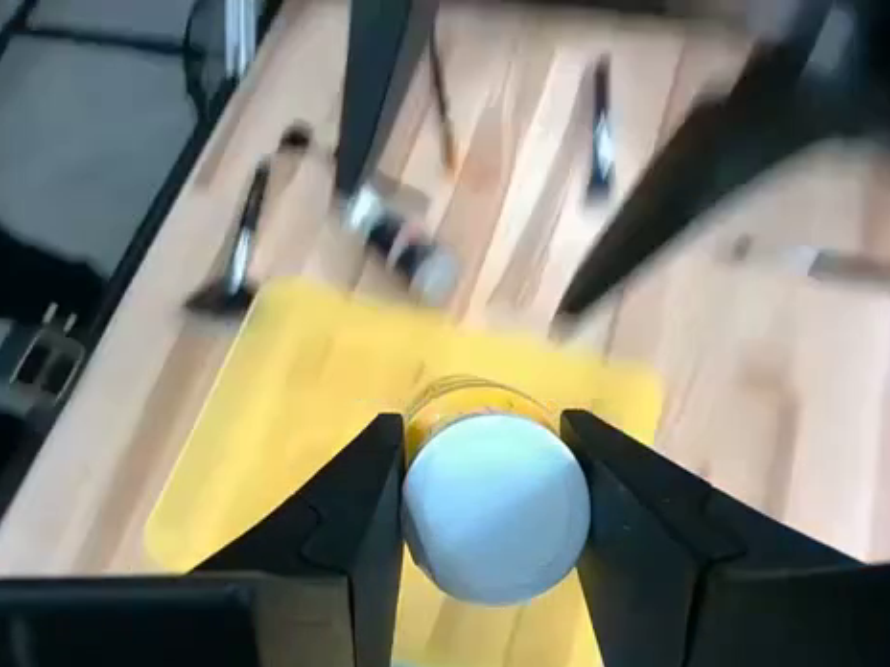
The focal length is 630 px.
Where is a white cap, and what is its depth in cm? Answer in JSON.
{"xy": [497, 487], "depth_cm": 8.8}
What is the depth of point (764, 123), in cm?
12.5
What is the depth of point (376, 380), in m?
0.434
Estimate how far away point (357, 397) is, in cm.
43.2
